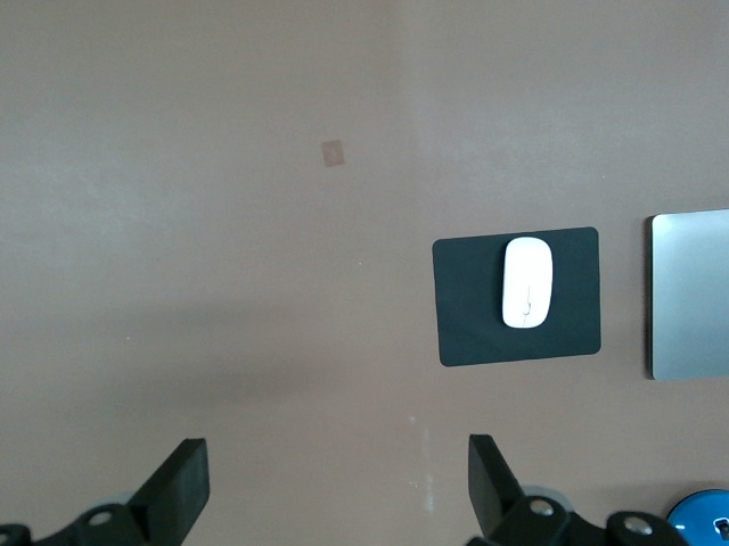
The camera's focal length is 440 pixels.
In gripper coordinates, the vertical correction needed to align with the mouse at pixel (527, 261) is 2 in up.
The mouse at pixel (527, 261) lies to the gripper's right.
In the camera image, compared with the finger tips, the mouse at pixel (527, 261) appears higher.
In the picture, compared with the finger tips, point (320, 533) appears lower.
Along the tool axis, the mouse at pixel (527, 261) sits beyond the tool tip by 15 in.
